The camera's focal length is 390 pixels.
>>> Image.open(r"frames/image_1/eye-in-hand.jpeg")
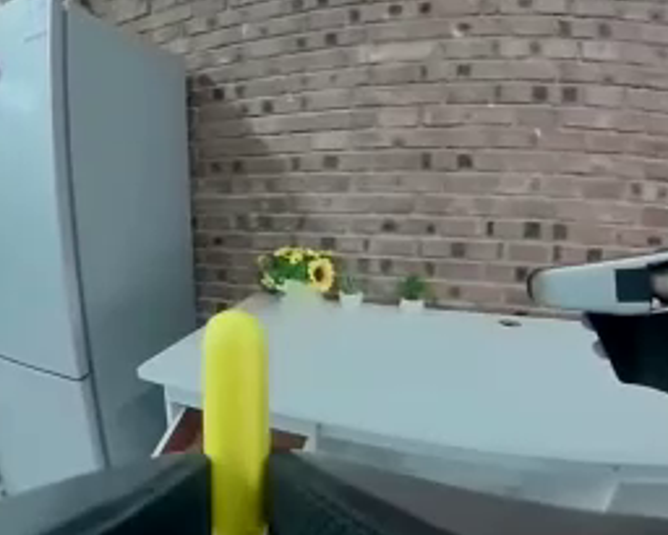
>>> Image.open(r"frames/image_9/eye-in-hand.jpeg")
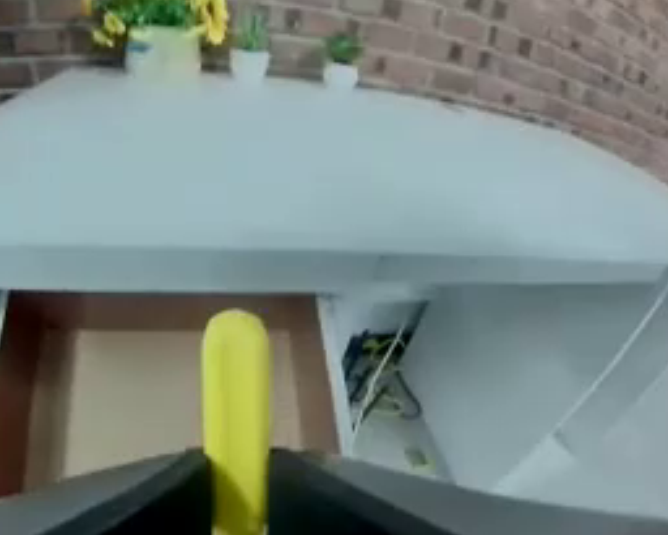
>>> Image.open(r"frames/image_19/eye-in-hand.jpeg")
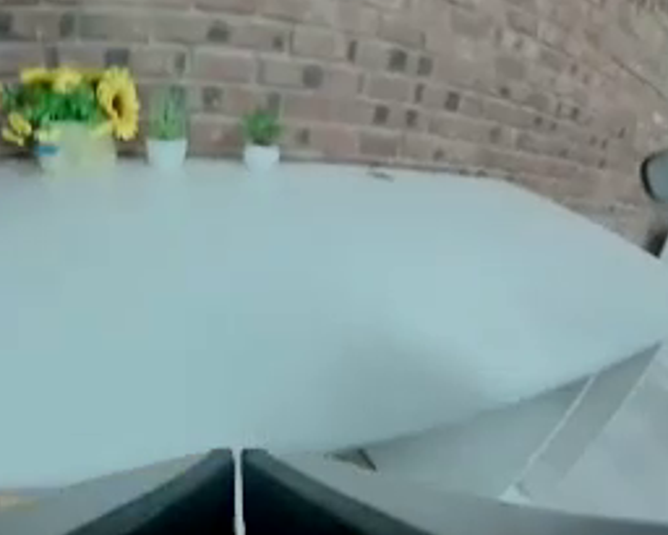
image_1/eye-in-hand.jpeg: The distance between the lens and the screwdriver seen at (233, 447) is 9.8 centimetres.
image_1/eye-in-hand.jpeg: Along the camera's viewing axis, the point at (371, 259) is 114.0 centimetres out.
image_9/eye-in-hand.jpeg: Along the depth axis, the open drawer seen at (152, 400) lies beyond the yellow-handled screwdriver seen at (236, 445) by 24.6 centimetres.
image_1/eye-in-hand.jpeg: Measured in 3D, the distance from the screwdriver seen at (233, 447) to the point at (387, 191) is 104.1 centimetres.
